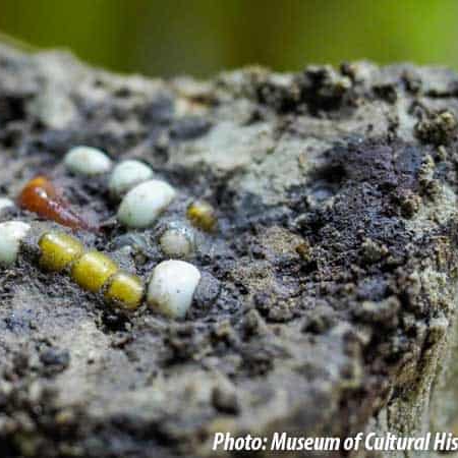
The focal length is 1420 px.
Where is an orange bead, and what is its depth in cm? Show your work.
Position in the image: (50, 204)
Edge pixels: (23, 186), (94, 229)
Size in pixels = sqrt((94 - 23)^2 + (229 - 186)^2) = 83 px
Actual size: about 1.3 cm
Distance from the camera = focal length * actual size / size in pixels = 1420 * 1.3 / 83 = 22.2 cm
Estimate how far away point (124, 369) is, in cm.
19.0
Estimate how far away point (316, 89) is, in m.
0.240
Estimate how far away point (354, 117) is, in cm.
23.1
